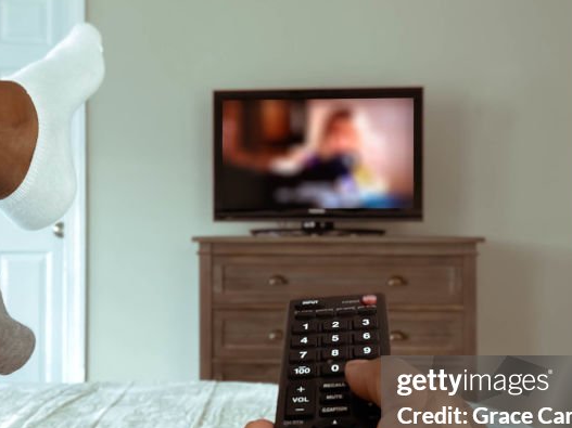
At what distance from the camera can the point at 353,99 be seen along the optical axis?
3.01 m

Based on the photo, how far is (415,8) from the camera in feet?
10.5

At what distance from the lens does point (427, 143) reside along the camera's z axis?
3.18 m

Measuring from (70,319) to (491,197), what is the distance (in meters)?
1.71

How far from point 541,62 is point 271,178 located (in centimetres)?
115

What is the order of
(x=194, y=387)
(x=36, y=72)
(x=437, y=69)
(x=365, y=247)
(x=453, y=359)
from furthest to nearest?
(x=437, y=69), (x=365, y=247), (x=194, y=387), (x=36, y=72), (x=453, y=359)

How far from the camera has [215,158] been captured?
3.01m

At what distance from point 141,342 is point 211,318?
0.56m

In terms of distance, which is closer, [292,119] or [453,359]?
[453,359]

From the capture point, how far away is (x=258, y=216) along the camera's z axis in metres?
2.99

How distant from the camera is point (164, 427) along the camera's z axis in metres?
1.13

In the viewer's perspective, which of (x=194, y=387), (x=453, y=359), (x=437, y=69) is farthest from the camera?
(x=437, y=69)

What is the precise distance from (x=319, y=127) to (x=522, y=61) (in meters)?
0.85

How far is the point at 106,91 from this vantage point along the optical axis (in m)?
3.19

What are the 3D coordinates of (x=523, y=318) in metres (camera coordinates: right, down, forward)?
(0.92, 0.41, 3.14)

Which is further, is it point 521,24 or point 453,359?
point 521,24

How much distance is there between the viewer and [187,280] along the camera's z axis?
315 cm

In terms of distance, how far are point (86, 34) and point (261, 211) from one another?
5.29 feet

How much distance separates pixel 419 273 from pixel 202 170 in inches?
38.7

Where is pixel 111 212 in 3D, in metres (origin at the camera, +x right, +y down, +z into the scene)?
(-0.69, 0.00, 3.17)

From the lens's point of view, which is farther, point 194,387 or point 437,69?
point 437,69

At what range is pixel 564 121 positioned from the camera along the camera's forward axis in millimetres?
3185

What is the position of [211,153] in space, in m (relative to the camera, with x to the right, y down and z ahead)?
(-0.29, -0.24, 3.19)
